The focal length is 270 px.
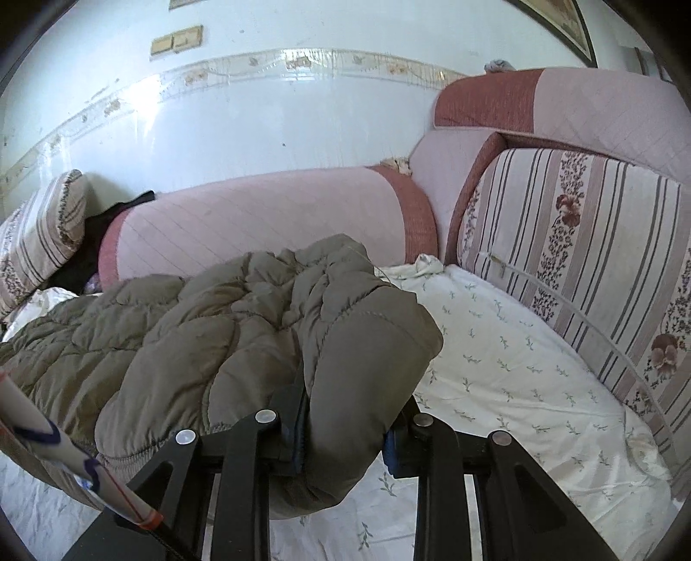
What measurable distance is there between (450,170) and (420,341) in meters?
0.62

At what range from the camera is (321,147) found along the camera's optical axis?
67.8cm

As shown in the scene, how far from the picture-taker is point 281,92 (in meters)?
0.57

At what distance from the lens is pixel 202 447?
0.206 feet

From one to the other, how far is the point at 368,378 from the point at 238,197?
51.7 cm

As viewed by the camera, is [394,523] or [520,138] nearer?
[394,523]

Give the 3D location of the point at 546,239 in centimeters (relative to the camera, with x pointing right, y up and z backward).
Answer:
(34.9, 10.0, -34.6)

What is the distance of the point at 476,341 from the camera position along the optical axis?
0.36 metres

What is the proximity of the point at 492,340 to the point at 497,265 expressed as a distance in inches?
7.16

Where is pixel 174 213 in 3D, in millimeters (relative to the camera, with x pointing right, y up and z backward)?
(-350, 176, -455)

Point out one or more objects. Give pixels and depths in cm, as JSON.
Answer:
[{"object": "pink bolster", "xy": [259, 220], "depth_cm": 48.2}]

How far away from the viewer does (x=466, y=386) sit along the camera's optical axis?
0.29m

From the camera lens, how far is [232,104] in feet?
1.80

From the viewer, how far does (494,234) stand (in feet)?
1.50

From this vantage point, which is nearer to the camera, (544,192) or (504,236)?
(544,192)

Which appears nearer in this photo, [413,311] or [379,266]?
[413,311]

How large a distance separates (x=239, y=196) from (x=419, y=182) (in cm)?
46.6

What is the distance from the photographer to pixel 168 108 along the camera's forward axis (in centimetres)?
49.2
